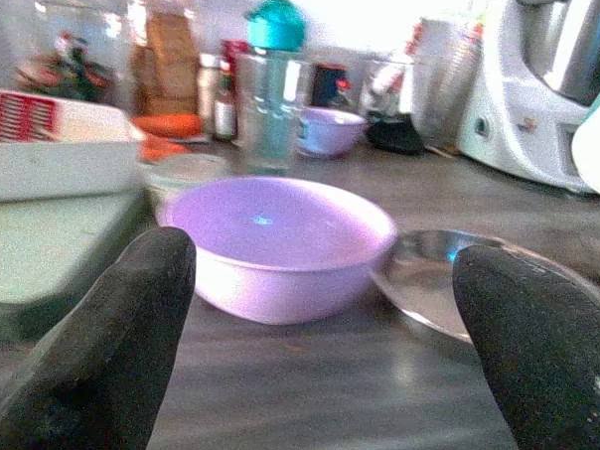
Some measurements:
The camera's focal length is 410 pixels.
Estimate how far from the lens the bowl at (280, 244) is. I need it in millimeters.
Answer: 303 mm
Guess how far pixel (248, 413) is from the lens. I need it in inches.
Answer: 7.7 in
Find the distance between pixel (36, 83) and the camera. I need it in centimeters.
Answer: 57.7 cm
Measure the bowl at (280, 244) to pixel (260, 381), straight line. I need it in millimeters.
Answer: 112 mm
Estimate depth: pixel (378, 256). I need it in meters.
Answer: 0.229 m
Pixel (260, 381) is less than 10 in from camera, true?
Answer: yes
